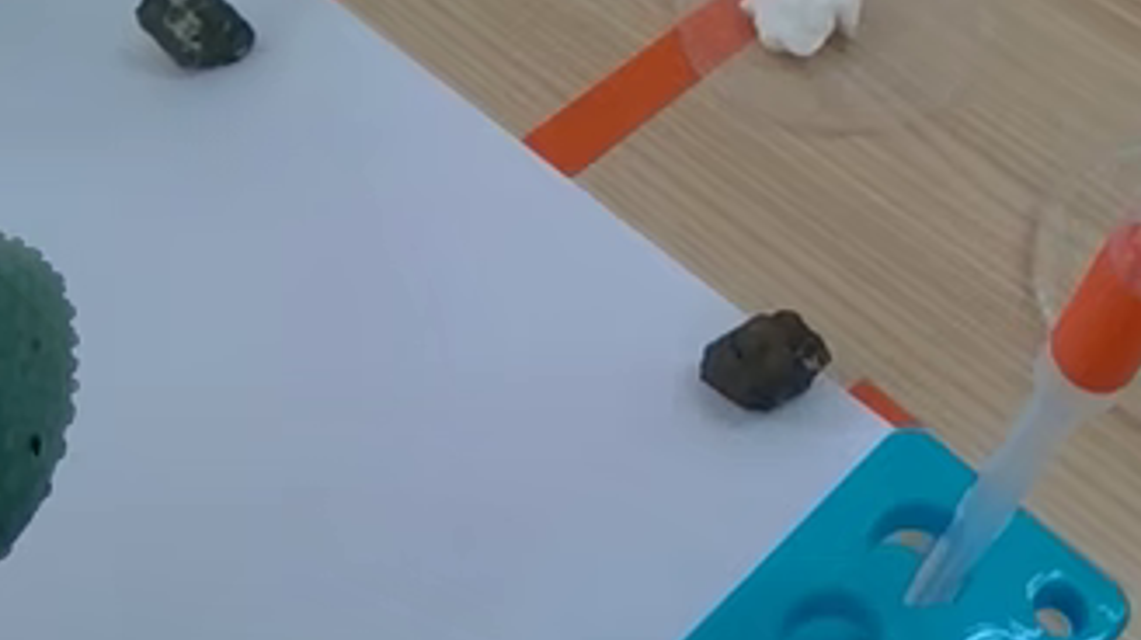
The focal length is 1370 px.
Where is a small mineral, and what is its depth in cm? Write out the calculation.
Location: (763, 363)
Edges: (719, 392), (817, 331)
Size in the image = sqrt((817 - 719)^2 + (392 - 331)^2) = 115 px
Real size ≈ 2.6 cm
Depth = focal length * real size / size in the image = 1370 * 2.6 / 115 = 31.0 cm
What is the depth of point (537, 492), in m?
0.307
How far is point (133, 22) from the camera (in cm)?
38.8
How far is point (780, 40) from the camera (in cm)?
38.3
